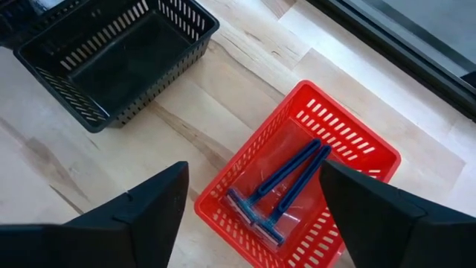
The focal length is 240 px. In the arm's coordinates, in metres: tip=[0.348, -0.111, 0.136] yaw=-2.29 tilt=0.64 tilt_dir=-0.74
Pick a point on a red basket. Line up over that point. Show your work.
Red basket: at (308, 117)
Where the gripper would land: (244, 190)
Gap right in the image ≈ 0.066 m
Gap up in the image ≈ 0.073 m
Image right, in the arm's axes = (cos(yaw), sin(yaw)) = (cos(-2.29), sin(-2.29)) = (-0.659, -0.752)
Image up, in the arm's axes = (-sin(yaw), cos(yaw)) = (0.752, -0.659)
Move = gap right × image right + gap up × image up = 0.066 × (-0.659, -0.752) + 0.073 × (0.752, -0.659) = (0.011, -0.098) m
Target = tip + move = (0.348, -0.111) + (0.011, -0.098) = (0.359, -0.209) m
Length of the move = √(0.011² + (-0.098)²) = 0.099 m
Lined up before moving (within 0.02 m)? 0.099 ≥ 0.02, so no
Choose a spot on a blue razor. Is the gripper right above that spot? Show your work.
Blue razor: at (242, 204)
Where the gripper would land: (244, 190)
Gap right in the image ≈ -0.003 m
Gap up in the image ≈ -0.013 m
Image right, in the arm's axes = (cos(yaw), sin(yaw)) = (cos(-2.29), sin(-2.29)) = (-0.659, -0.752)
Image up, in the arm's axes = (-sin(yaw), cos(yaw)) = (0.752, -0.659)
Move = gap right × image right + gap up × image up = -0.003 × (-0.659, -0.752) + (-0.013) × (0.752, -0.659) = (-0.008, 0.011) m
Target = tip + move = (0.348, -0.111) + (-0.008, 0.011) = (0.340, -0.100) m
Length of the move = √((-0.008)² + 0.011²) = 0.014 m
Lined up (within 0.02 m)? 0.014 < 0.02, so yes
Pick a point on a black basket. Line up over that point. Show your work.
Black basket: at (109, 56)
Where the gripper would land: (244, 190)
Gap right in the image ≈ -0.153 m
Gap up in the image ≈ 0.145 m
Image right, in the arm's axes = (cos(yaw), sin(yaw)) = (cos(-2.29), sin(-2.29)) = (-0.659, -0.752)
Image up, in the arm's axes = (-sin(yaw), cos(yaw)) = (0.752, -0.659)
Move = gap right × image right + gap up × image up = -0.153 × (-0.659, -0.752) + 0.145 × (0.752, -0.659) = (0.210, 0.020) m
Target = tip + move = (0.348, -0.111) + (0.210, 0.020) = (0.558, -0.091) m
Length of the move = √(0.210² + 0.020²) = 0.211 m
Lined up before moving (within 0.02 m)? 0.211 ≥ 0.02, so no
